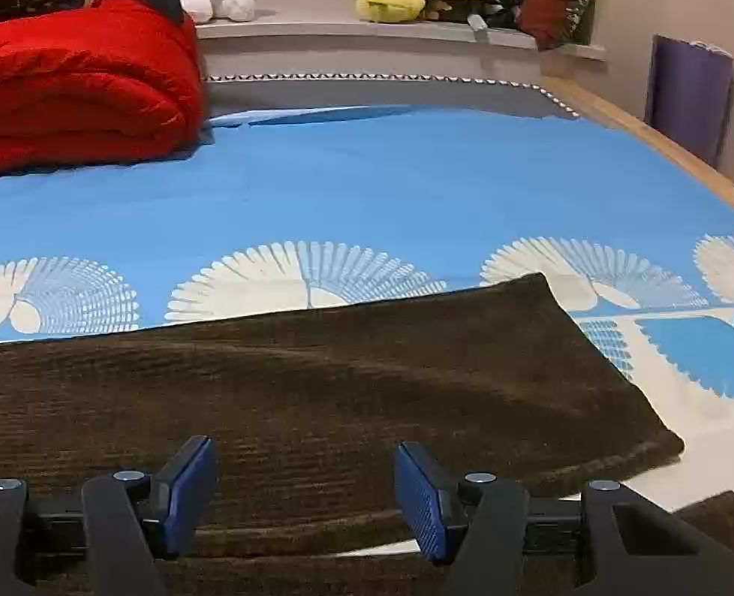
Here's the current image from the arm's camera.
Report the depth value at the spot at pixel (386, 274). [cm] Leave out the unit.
57.1
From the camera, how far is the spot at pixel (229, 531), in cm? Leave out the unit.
29.8
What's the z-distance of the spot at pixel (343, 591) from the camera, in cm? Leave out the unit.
27.8
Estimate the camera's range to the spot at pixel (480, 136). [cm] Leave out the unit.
95.8
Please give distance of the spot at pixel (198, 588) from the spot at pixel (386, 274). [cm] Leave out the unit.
37.1
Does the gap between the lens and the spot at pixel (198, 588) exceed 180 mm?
yep
